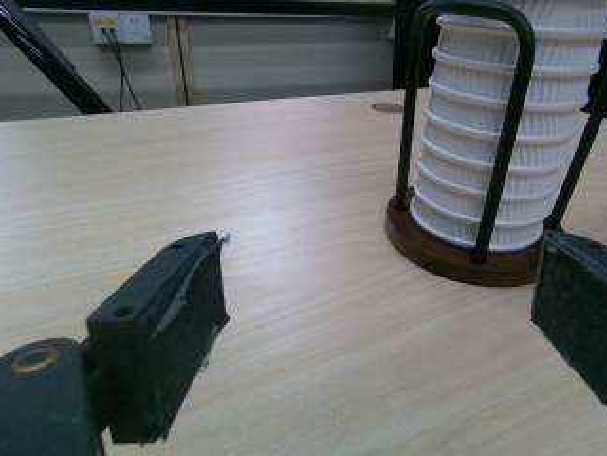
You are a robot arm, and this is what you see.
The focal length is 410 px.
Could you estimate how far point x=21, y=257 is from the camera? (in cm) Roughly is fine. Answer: That's 23 cm.
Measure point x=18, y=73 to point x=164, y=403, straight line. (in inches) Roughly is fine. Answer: It comes to 63 in.
